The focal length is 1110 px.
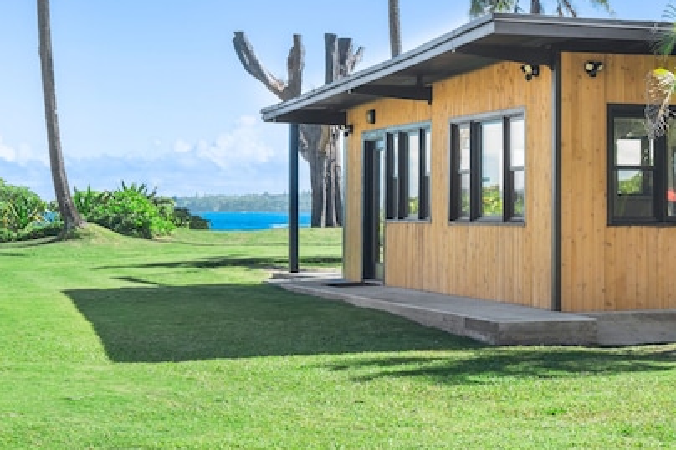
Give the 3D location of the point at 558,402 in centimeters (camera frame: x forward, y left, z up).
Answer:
(697, -139, -112)

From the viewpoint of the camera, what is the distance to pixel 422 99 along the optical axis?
13.9 metres

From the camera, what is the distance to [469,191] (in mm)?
12930

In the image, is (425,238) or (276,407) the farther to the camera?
(425,238)

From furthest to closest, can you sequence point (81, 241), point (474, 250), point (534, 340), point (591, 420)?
point (81, 241) > point (474, 250) > point (534, 340) > point (591, 420)

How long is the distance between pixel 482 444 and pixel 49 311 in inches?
327

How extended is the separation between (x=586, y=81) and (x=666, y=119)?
0.93m

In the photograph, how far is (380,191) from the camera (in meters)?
16.0

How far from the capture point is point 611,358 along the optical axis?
900 centimetres

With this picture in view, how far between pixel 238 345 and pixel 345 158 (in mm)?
7699

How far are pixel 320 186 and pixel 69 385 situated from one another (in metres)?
29.5

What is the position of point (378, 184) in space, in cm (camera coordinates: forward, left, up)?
(1607, -60, 58)

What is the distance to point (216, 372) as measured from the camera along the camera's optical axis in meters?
8.40

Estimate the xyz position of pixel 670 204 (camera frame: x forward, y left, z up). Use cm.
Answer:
(1132, -343, 21)

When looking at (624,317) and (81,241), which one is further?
(81,241)

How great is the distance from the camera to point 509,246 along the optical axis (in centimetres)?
1190

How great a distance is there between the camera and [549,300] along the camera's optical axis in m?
11.0

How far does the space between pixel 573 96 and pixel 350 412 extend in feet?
17.4

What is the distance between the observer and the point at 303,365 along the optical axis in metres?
8.71

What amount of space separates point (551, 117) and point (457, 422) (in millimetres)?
5187

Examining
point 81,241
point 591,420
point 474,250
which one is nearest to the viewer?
point 591,420

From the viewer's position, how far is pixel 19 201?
107 ft

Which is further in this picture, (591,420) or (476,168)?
(476,168)
